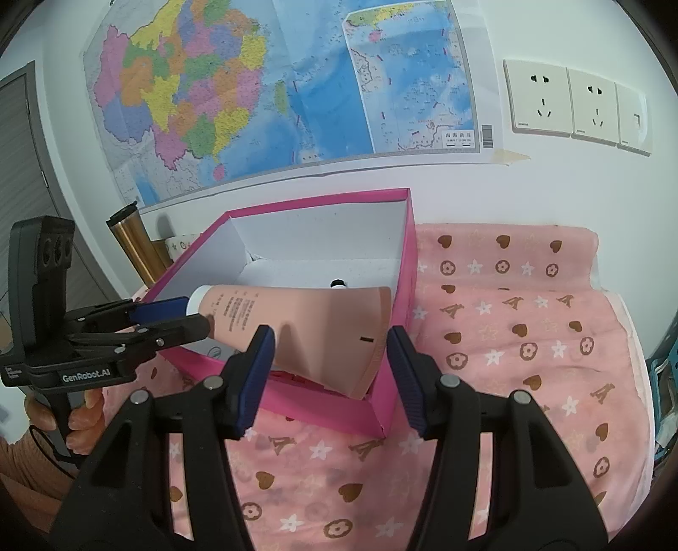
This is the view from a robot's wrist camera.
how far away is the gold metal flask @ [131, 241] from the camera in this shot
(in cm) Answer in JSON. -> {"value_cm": 43.8}
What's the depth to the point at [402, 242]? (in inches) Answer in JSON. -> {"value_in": 12.9}
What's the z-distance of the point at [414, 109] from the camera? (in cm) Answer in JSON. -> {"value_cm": 24.4}
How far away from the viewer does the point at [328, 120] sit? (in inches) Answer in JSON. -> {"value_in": 11.4}
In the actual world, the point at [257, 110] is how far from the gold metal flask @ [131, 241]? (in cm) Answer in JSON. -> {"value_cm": 38.4}
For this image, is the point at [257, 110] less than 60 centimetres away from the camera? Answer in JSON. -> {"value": true}
